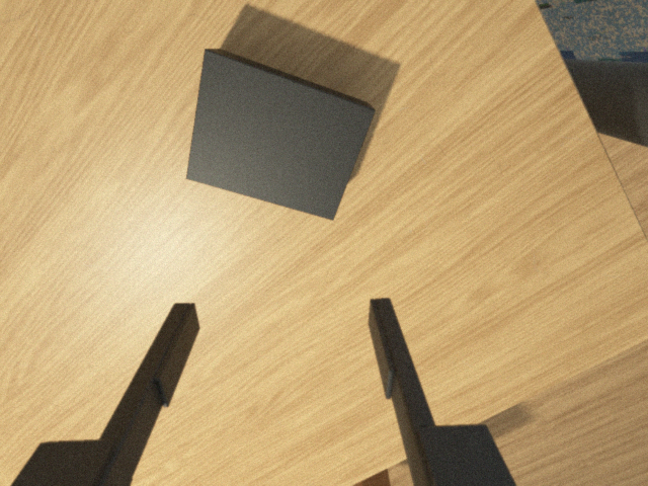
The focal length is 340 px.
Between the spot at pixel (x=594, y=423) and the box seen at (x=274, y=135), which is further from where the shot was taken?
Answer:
The spot at pixel (x=594, y=423) is farther.
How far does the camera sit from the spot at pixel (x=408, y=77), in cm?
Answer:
The camera is 27.7 cm from the spot at pixel (x=408, y=77).
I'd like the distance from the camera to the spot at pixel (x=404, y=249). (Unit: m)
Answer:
0.358 m or so.
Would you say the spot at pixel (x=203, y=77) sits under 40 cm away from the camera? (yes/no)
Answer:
yes
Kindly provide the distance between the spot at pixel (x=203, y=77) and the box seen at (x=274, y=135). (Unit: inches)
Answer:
I'd say 2.3 in.
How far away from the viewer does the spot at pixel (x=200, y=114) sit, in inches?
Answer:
Looks like 9.6 in.
